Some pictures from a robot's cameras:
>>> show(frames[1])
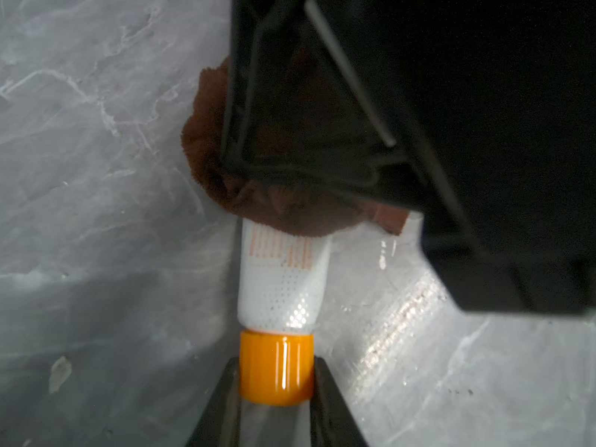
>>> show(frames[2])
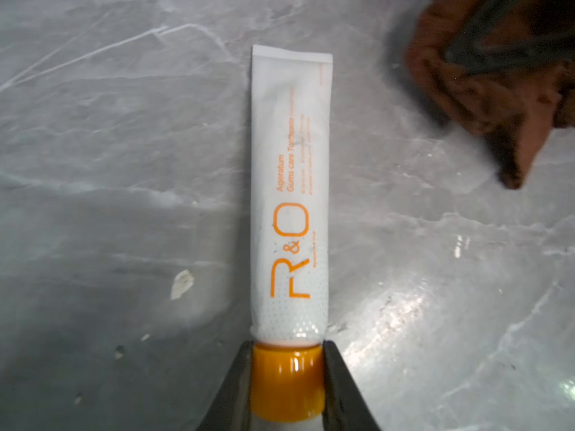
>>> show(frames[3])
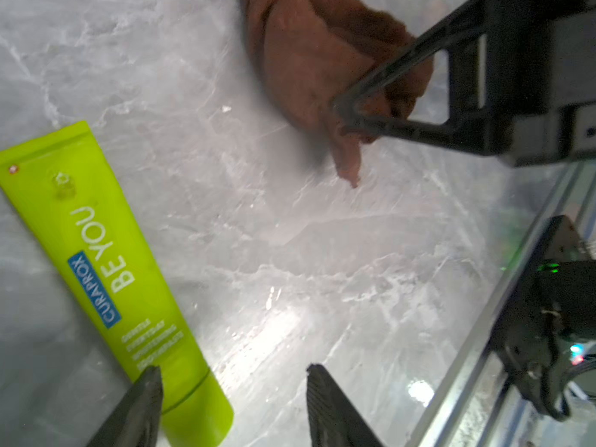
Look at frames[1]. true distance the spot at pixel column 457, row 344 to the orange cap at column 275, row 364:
8.1 cm.
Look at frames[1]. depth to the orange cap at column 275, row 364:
8.5 cm.
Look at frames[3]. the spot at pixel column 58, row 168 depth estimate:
10.9 cm.
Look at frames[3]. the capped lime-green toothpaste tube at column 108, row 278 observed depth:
10.8 cm.
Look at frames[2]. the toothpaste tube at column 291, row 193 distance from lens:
10.7 cm.
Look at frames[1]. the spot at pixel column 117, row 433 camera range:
9.6 cm.
